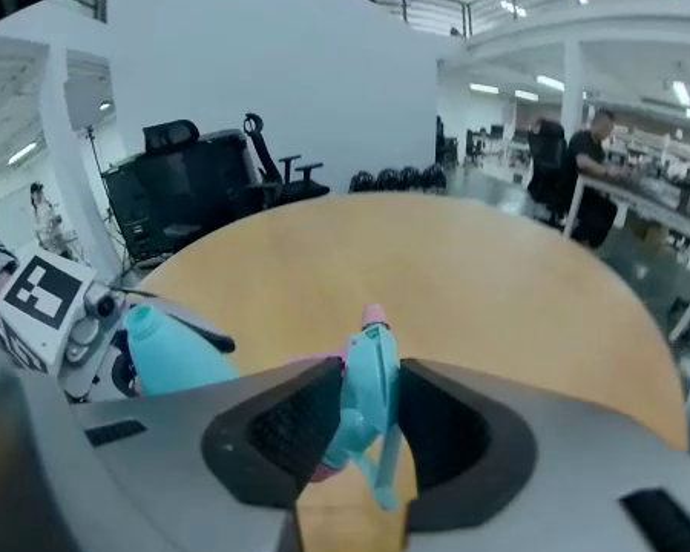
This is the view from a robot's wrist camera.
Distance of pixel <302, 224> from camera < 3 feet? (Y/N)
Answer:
Y
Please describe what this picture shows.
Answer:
A gripper holds a turquoise and pink object resembling a spray nozzle over a round table in a bright, open workspace, with office chairs and people in the background.
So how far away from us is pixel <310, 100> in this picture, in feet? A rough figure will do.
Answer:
7 feet
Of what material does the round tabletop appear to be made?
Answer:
Wood or a wood-look laminate
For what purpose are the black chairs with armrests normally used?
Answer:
They are normally used for sitting, particularly when working at a desk.
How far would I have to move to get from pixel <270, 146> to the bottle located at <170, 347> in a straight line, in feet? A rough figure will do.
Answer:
8 feet
